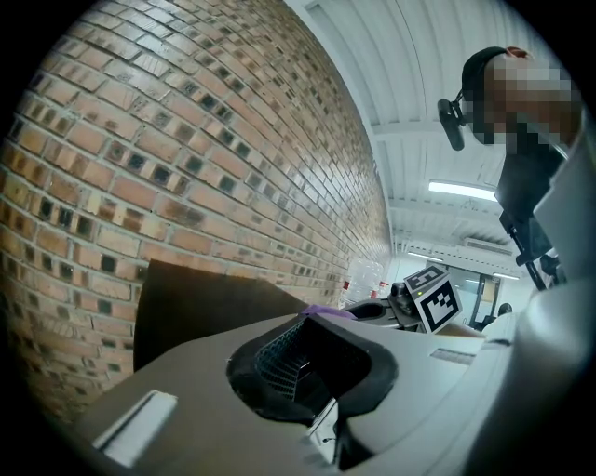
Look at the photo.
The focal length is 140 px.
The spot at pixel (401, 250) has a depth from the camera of 3.927 metres.
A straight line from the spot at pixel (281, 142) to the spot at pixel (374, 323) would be 0.604 metres long.
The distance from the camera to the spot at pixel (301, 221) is 0.640 metres.
